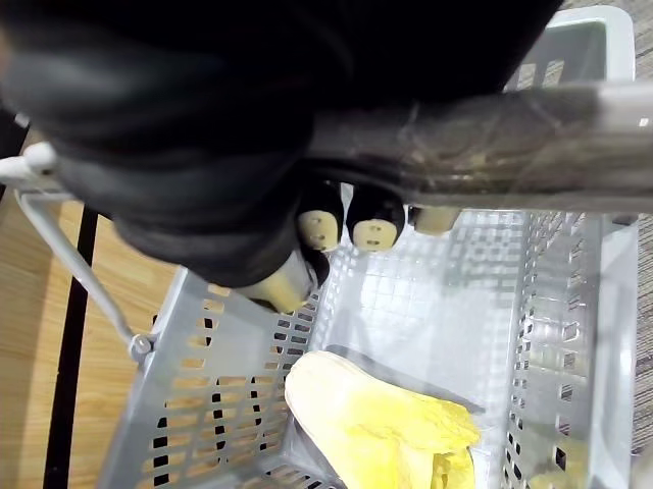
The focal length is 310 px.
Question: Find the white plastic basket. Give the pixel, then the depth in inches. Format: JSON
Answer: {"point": [205, 409], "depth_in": 11}

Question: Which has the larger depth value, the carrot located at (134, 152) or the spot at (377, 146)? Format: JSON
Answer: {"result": null}

